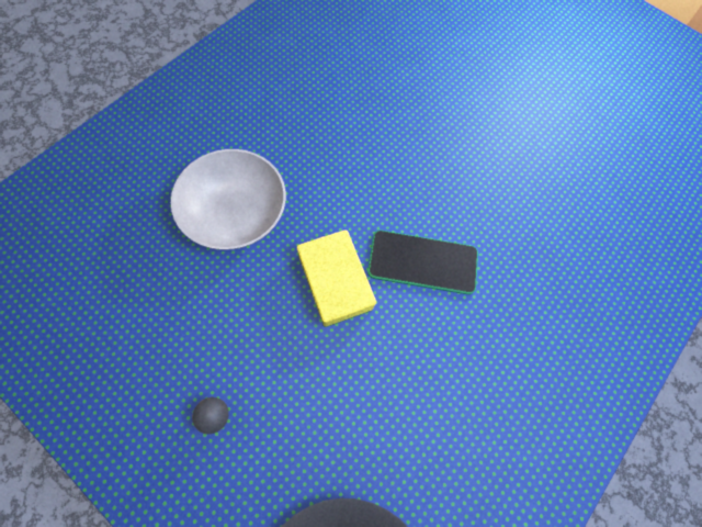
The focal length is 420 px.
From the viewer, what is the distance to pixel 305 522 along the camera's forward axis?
0.482 m

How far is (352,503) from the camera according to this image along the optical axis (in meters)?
0.489

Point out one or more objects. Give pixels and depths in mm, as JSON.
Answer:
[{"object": "ball", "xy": [211, 415], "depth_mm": 491}, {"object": "sponge", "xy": [336, 278], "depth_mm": 560}, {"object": "phone", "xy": [423, 262], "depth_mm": 609}, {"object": "bowl", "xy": [228, 199], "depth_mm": 631}]

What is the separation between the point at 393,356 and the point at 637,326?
14.20 inches

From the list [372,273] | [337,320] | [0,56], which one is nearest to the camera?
[337,320]

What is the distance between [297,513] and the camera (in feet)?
1.579

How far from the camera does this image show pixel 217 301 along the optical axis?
581 mm

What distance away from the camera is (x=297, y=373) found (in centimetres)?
55.4

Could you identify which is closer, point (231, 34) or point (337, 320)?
point (337, 320)

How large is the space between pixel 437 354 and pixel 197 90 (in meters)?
0.573

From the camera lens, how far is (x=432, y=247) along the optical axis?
24.34 inches

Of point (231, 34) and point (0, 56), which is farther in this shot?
point (0, 56)

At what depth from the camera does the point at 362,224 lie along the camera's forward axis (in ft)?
2.079

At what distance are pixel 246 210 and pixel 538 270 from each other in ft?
1.465

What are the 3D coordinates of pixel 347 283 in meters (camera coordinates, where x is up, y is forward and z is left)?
(-0.027, 0.559, 0.005)

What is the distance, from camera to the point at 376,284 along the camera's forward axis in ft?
1.975

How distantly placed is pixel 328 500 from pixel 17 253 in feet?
1.772

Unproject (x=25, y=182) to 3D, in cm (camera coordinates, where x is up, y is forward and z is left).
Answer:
(12.1, 62.5, 48.7)
